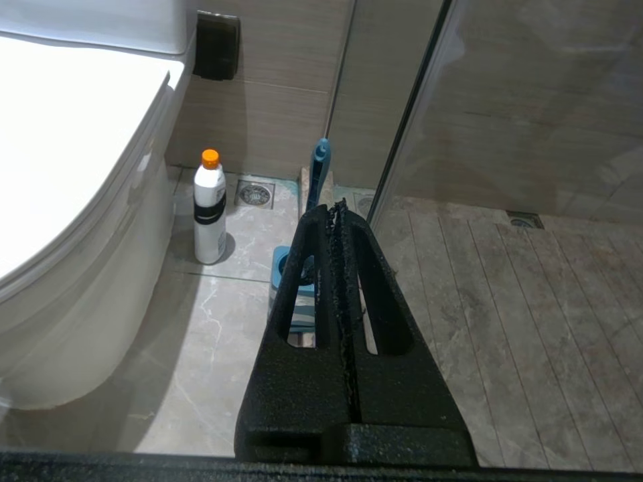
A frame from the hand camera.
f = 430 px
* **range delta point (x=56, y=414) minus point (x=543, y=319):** -24.3 centimeters.
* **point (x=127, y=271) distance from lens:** 66.7 centimeters.
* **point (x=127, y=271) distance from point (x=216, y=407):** 26.3 centimeters.
